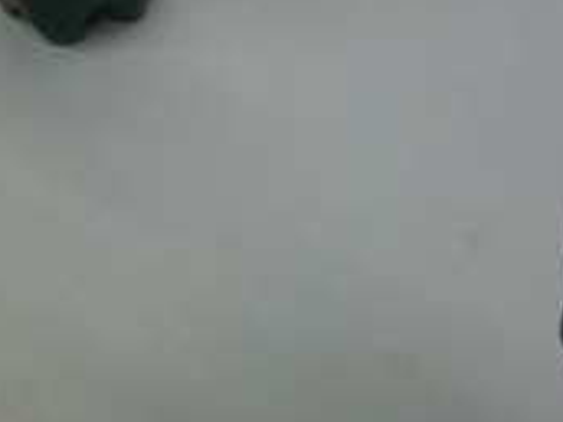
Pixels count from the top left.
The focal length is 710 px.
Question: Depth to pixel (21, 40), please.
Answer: 24.2 centimeters, roughly.

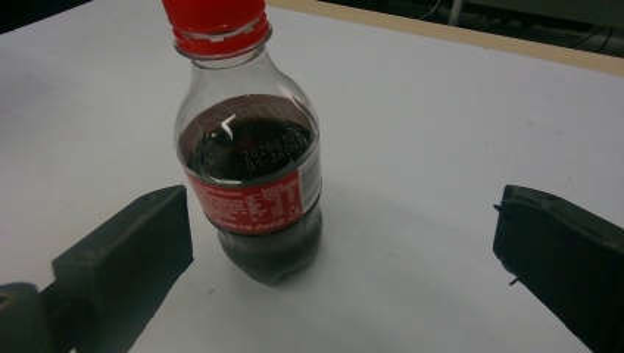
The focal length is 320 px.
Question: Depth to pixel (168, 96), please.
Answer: 35.2 centimeters, roughly.

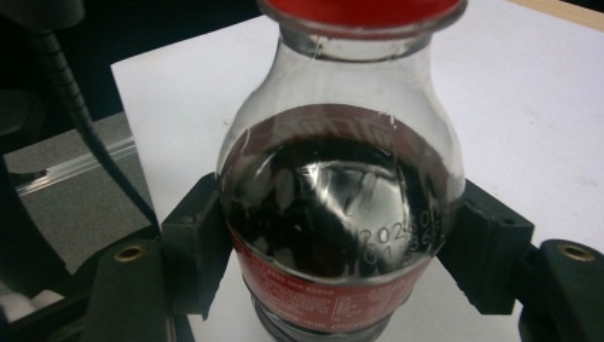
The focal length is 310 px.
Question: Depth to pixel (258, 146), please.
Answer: 6.9 centimeters, roughly.

